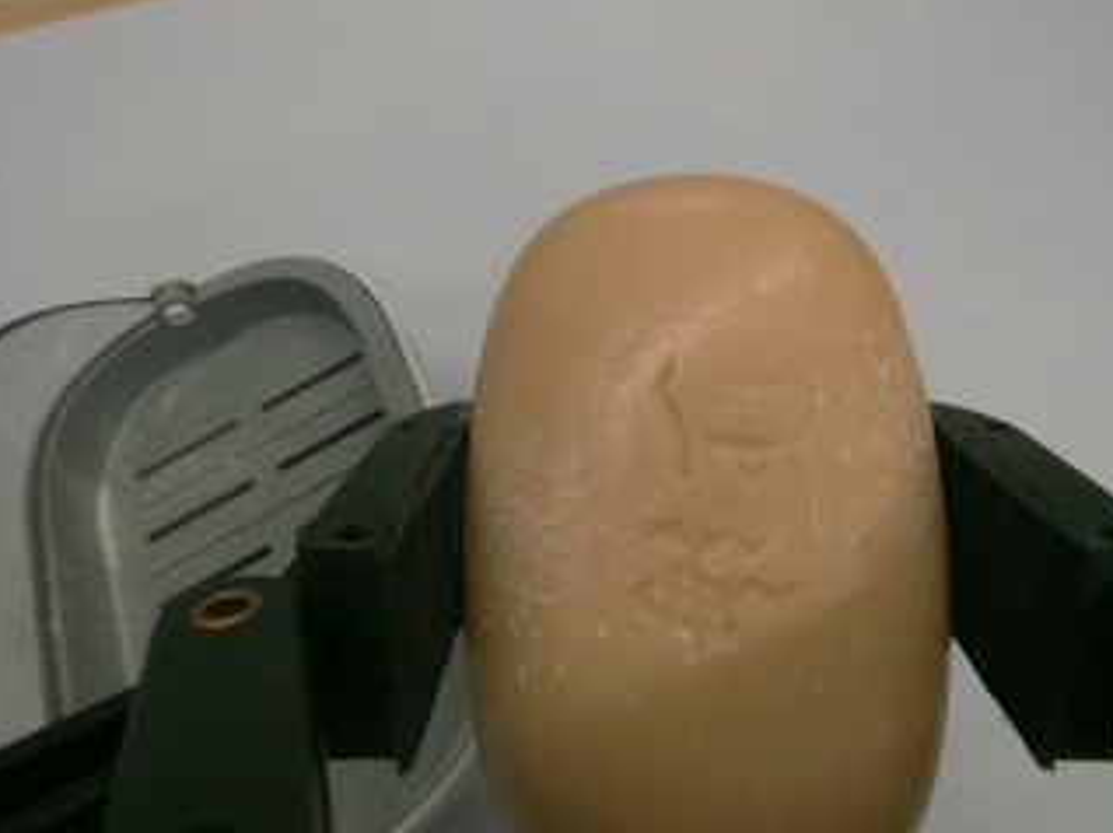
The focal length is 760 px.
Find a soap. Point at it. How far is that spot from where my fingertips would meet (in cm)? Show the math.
Where the fingertips would meet: pixel (677, 463), depth ≈ 11.4 cm
Soap: pixel (708, 533), depth ≈ 7.3 cm
Ahead = object depth - fingertip depth = 7.3 - 11.4 = -4.1 cm
Right of the fingertips ≈ 0.0 cm
Down from the fingertips ≈ 0.4 cm
Total distance = √(ahead² + right² + down²) = √((-4.1)² + 0.0² + 0.4²) = 4.1 cm
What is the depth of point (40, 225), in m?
0.241
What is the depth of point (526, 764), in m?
0.073
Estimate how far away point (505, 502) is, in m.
0.080
